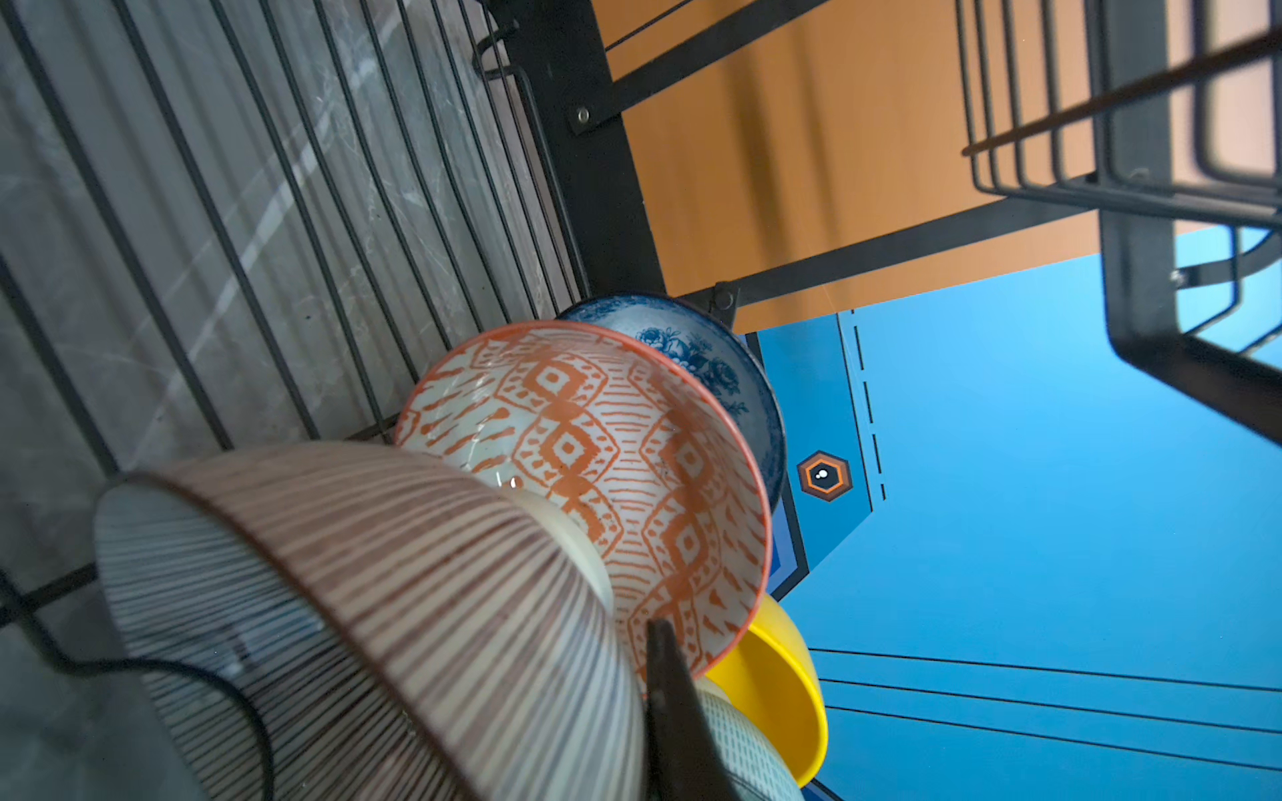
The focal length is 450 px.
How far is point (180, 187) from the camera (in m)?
0.12
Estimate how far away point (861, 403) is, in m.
0.38
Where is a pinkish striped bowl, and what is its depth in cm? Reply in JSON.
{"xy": [388, 596], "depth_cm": 4.9}
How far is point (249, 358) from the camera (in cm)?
12.7
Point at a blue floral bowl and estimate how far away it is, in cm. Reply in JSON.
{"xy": [693, 348], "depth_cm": 20.5}
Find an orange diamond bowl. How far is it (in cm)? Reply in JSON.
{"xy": [609, 444], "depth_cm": 16.4}
